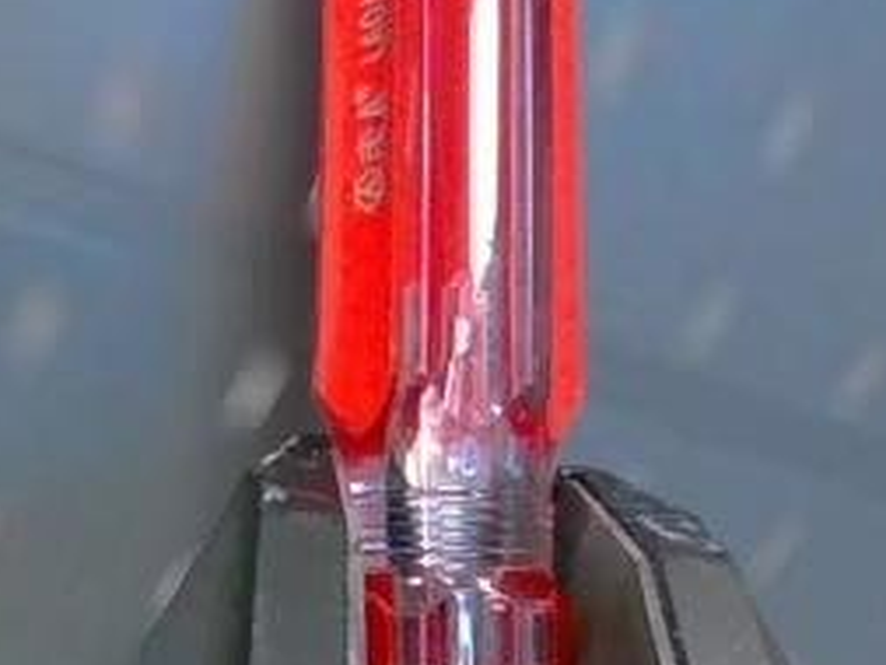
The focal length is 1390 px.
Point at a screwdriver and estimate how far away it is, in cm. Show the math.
Location: (450, 183)
Opposite edges: (316, 318), (579, 318)
Apparent size = 579 − 316 = 263 px
Actual size ≈ 2.3 cm
Distance = focal length × actual size ÷ apparent size = 1390 × 2.3 ÷ 263 = 12.2 cm
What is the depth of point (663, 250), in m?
0.16
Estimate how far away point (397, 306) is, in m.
0.12
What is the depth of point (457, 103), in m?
0.12
